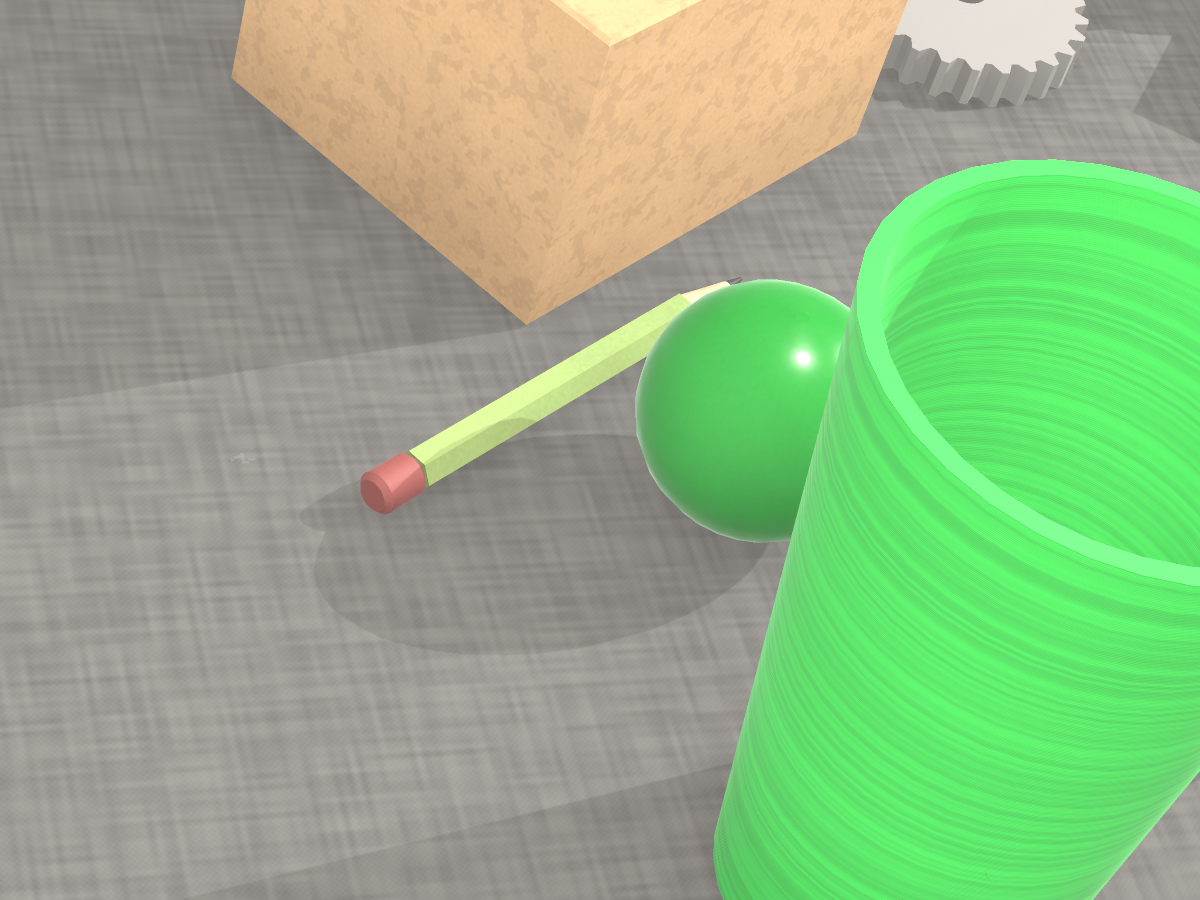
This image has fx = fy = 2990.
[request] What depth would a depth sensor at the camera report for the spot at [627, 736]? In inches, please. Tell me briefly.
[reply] Estimated at 18.1 inches.
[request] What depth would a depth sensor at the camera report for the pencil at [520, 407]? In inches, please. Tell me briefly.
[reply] Estimated at 19.5 inches.
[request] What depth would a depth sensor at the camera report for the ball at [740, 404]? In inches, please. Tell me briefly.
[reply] Estimated at 18.3 inches.
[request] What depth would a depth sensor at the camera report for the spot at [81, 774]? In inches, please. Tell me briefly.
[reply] Estimated at 17.0 inches.
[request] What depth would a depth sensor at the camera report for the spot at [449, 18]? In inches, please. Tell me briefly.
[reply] Estimated at 19.6 inches.
